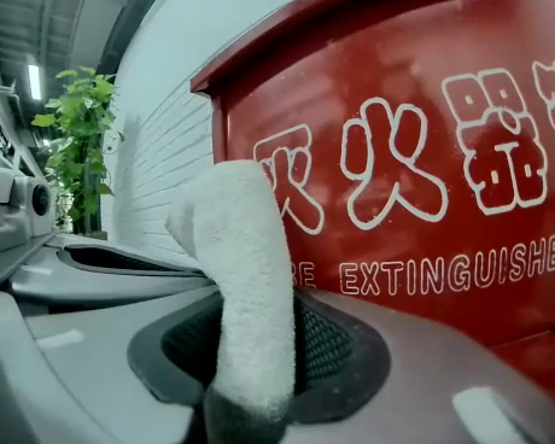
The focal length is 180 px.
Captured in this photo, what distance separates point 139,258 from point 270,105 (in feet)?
0.440

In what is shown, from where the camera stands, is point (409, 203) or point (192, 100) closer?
point (409, 203)

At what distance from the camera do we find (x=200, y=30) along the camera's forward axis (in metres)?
0.479

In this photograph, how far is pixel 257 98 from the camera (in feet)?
0.384

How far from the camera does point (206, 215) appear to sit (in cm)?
9.2

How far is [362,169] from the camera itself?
0.084 metres

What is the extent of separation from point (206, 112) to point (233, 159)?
0.492 meters

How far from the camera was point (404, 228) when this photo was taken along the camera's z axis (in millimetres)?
76

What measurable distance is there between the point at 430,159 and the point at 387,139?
2.2 cm

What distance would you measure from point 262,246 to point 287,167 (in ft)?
0.170

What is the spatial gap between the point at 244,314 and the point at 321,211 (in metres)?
0.063

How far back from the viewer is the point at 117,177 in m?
1.096

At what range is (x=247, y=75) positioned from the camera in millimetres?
121

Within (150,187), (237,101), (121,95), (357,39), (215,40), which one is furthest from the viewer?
(121,95)

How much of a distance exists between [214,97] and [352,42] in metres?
0.132

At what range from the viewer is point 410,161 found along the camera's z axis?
71 millimetres

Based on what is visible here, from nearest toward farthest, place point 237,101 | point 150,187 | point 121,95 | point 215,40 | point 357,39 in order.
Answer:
point 357,39 < point 237,101 < point 215,40 < point 150,187 < point 121,95

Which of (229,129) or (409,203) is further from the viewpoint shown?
(229,129)

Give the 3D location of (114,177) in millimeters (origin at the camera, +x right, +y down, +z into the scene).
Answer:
(-1373, -329, 1171)

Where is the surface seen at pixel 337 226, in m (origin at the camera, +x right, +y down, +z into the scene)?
(0.031, 0.003, 0.093)

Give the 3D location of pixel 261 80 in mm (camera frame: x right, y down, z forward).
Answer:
(-11, -108, 114)

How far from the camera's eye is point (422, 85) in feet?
0.202

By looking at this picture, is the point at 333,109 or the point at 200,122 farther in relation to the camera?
the point at 200,122
